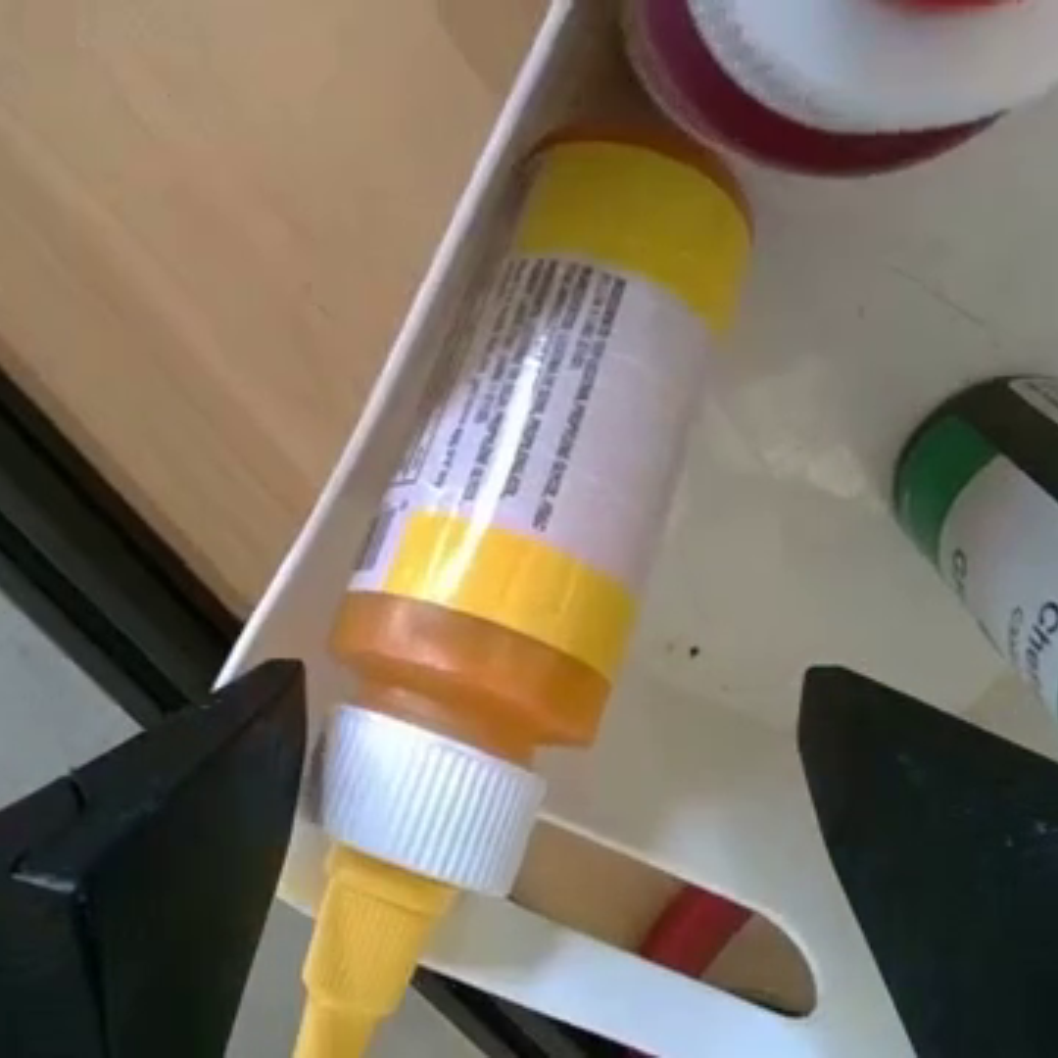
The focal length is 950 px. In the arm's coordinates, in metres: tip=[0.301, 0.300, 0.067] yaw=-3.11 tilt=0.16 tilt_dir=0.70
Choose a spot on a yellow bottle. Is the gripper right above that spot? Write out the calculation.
Yellow bottle: at (506, 553)
Where the gripper would land: (549, 704)
Error right in the image ≈ -0.005 m
Error up in the image ≈ 0.019 m
Image right, in the arm's axes = (cos(yaw), sin(yaw)) = (cos(-3.11), sin(-3.11)) = (-1.000, -0.032)
Image up, in the arm's axes = (-sin(yaw), cos(yaw)) = (0.032, -1.000)
Move = error right × image right + error up × image up = -0.005 × (-1.000, -0.032) + 0.019 × (0.032, -1.000) = (0.006, -0.019) m
New position = tip + move = (0.301, 0.300) + (0.006, -0.019) = (0.307, 0.281) m
Length of the move = √(0.006² + (-0.019)²) = 0.01992 m
Lined up (within 0.02 m)? 0.01992 < 0.02, so yes
